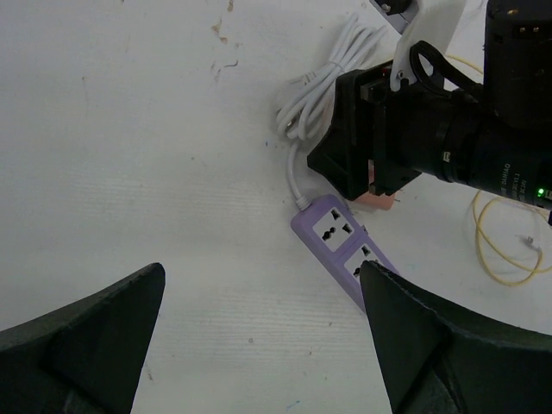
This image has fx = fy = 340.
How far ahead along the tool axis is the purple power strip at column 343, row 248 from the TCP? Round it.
Along where the gripper points, the separation between its tips and the purple power strip at column 343, row 248 is 0.11 m.
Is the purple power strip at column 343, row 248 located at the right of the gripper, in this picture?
Yep
